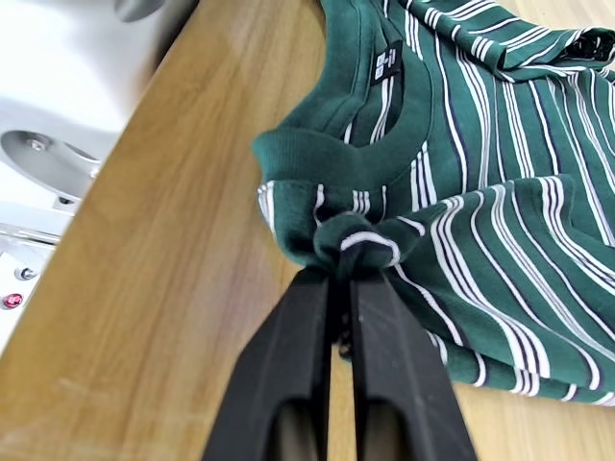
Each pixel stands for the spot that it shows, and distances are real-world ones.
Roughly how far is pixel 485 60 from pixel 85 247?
28.7 centimetres

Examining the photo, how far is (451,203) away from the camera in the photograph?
0.498ft

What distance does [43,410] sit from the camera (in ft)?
0.260

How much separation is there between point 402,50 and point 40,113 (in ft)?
0.703

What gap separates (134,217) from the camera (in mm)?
108

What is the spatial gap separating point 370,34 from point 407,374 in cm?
20.4

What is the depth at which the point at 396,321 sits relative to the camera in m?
0.066

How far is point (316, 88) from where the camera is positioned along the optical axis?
160 mm

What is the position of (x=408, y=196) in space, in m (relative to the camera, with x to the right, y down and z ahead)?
(0.049, -0.026, 0.149)

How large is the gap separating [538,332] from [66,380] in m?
0.184

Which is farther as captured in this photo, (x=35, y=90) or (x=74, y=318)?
(x=35, y=90)

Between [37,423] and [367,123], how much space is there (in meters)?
0.173

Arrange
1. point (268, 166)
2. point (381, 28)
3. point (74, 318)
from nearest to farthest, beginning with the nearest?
point (74, 318)
point (268, 166)
point (381, 28)

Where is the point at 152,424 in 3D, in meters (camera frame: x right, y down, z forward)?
(-0.047, 0.053, 0.086)

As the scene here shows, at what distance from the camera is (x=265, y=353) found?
6.3 centimetres

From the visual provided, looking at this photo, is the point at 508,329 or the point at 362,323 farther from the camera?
the point at 508,329

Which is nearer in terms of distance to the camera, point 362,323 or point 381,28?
point 362,323

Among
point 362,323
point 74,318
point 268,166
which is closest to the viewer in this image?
point 362,323

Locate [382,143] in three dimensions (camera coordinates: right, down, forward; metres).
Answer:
(0.036, -0.053, 0.151)

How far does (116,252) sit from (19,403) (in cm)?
4.9

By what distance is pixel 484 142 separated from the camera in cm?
18.8

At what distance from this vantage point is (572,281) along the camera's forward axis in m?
0.160

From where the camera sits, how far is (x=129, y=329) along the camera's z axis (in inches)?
3.67
